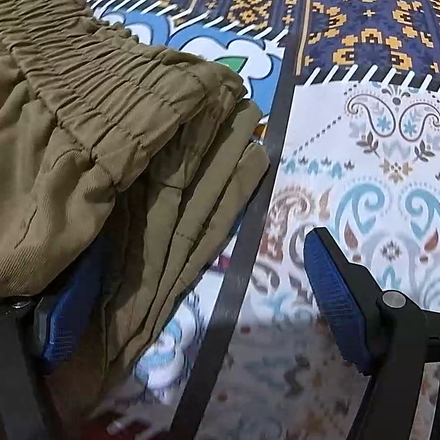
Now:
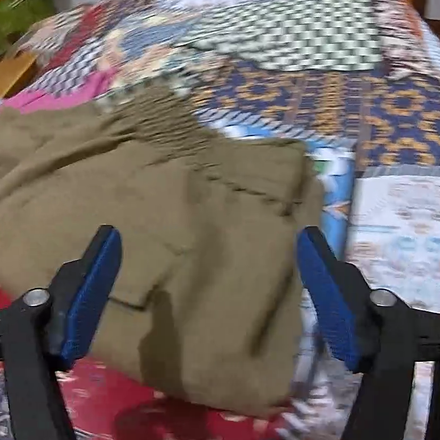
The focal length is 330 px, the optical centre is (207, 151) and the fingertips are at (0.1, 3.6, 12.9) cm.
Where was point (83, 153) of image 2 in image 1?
out of view
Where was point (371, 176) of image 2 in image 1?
[314, 81]
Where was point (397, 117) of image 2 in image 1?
[355, 5]
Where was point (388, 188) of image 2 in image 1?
[342, 101]
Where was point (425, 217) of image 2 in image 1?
[401, 152]
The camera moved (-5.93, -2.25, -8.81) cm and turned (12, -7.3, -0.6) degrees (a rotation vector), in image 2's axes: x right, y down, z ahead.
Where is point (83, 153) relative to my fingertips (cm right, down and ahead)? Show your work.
In image 1: out of view, so can't triangulate
Depth ≈ 25.3 cm
Right of the camera ≈ -10.0 cm
Down from the camera ≈ 0.2 cm
From the fingertips = (right, down, depth) - fingertips = (-10.0, 0.2, 25.3) - (0.1, 3.6, 12.9) = (-10.1, -3.4, 12.4) cm
Would closing now pinch that exact spot? no
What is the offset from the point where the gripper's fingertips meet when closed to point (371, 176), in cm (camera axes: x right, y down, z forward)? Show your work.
In image 1: (314, 81)
Lens distortion: too large to triangulate
Depth ≈ 24.4 cm
Right of the camera ≈ 13.4 cm
Down from the camera ≈ 2.0 cm
From the fingertips = (right, down, depth) - fingertips = (13.4, 2.0, 24.4) - (0.1, 3.6, 12.9) = (13.3, -1.6, 11.5) cm
Would closing now pinch that exact spot? no
